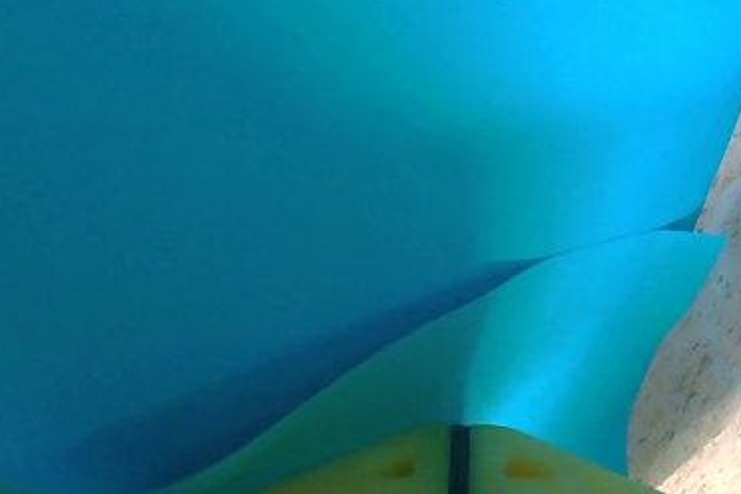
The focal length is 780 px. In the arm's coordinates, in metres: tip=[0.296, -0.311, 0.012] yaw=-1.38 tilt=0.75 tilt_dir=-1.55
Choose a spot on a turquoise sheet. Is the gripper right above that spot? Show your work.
Turquoise sheet: at (263, 38)
Where the gripper would land: (445, 451)
Gap right in the image ~ -0.016 m
Gap up in the image ~ 0.059 m
Image right, in the arm's axes = (cos(yaw), sin(yaw)) = (cos(-1.38), sin(-1.38)) = (0.190, -0.982)
Image up, in the arm's axes = (-sin(yaw), cos(yaw)) = (0.982, 0.190)
Move = gap right * image right + gap up * image up = -0.016 * (0.190, -0.982) + 0.059 * (0.982, 0.190) = (0.055, 0.027) m
New position = tip + move = (0.296, -0.311) + (0.055, 0.027) = (0.351, -0.284) m
Length of the move = sqrt(0.055**2 + 0.027**2) = 0.061 m
Lined up (within 0.02 m)? 0.061 >= 0.02, so no
